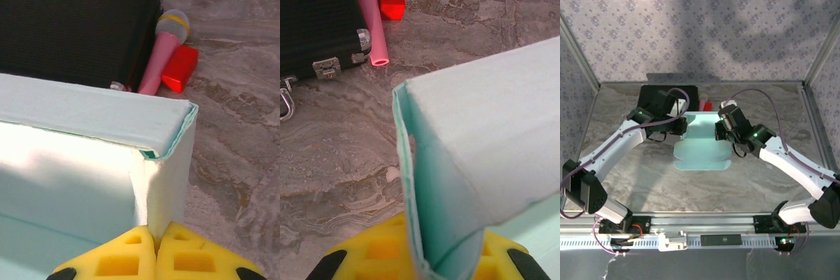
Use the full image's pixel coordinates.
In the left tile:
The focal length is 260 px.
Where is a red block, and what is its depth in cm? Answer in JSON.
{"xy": [180, 67], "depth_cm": 36.1}
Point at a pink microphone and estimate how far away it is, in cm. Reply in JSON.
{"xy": [164, 51], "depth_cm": 37.0}
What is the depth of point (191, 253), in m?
0.071
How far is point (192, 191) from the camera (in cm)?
32.2
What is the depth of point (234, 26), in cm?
41.8
